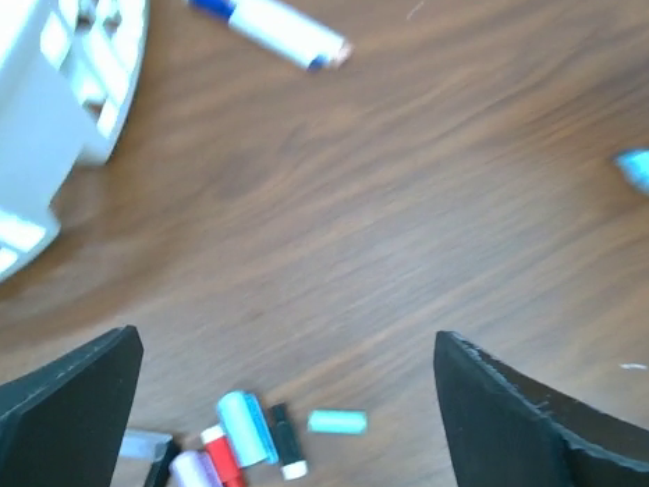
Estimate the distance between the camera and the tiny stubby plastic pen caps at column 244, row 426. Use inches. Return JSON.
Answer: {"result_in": 11.6}
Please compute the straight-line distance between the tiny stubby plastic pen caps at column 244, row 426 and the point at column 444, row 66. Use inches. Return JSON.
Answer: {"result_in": 10.4}
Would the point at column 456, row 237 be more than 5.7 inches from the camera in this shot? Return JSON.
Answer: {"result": true}
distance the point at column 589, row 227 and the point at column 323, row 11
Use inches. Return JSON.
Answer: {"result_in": 9.0}
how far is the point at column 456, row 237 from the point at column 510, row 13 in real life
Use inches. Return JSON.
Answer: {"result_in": 6.6}
